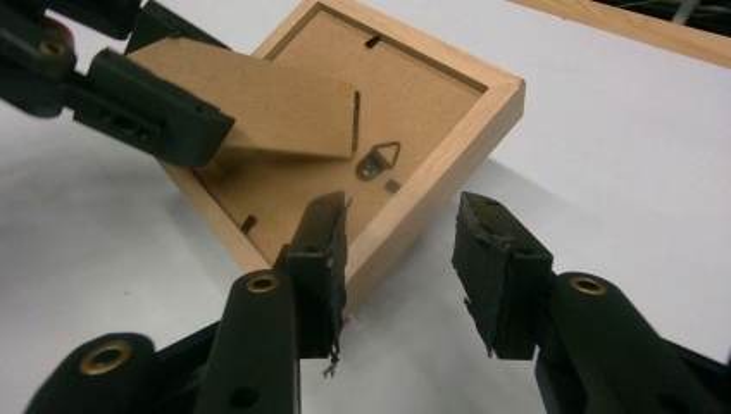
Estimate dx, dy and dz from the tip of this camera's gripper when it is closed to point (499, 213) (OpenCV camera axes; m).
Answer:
(0.024, -0.005, -0.022)

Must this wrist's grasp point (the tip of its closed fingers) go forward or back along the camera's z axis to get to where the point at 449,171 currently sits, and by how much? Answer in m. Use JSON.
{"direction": "forward", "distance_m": 0.019}

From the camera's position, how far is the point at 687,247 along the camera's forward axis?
0.556ft

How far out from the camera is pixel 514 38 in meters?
0.287

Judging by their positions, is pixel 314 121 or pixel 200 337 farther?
pixel 314 121

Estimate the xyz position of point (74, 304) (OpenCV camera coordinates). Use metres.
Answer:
(-0.127, 0.043, 0.163)

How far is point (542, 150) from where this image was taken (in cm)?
21.1

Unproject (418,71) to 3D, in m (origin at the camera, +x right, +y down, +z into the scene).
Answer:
(0.022, -0.055, 0.152)

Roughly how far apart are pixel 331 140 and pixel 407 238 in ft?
0.155

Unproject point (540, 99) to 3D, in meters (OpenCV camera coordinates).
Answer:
(0.113, -0.069, 0.240)

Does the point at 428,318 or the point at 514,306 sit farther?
the point at 428,318

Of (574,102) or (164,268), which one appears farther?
(574,102)

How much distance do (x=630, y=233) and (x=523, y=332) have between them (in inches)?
5.33

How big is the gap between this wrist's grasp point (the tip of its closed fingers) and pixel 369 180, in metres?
0.035

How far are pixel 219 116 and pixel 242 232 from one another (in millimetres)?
43

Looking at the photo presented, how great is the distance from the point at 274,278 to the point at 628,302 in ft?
0.209

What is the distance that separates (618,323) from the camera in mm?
60

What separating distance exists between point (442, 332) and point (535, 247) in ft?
0.284

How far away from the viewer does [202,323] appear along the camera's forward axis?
15.5 centimetres

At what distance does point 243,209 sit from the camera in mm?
154

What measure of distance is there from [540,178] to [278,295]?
173mm

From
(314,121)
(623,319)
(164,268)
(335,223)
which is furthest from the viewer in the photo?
(164,268)

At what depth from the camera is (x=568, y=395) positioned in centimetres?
6.2

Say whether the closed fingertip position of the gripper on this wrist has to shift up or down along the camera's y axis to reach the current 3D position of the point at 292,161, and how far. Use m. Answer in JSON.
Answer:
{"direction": "up", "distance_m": 0.025}

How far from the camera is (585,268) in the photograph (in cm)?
16.5

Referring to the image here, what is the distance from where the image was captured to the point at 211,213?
0.499 ft

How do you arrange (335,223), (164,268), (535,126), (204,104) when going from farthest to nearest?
1. (535,126)
2. (164,268)
3. (204,104)
4. (335,223)
